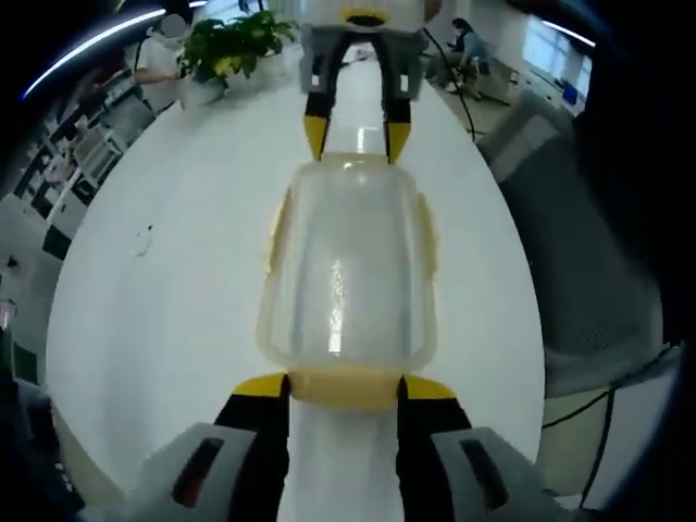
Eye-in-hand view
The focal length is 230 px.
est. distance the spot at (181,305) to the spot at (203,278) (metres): 0.047
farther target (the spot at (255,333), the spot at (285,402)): spot at (255,333)
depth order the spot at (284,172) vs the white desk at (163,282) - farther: spot at (284,172)
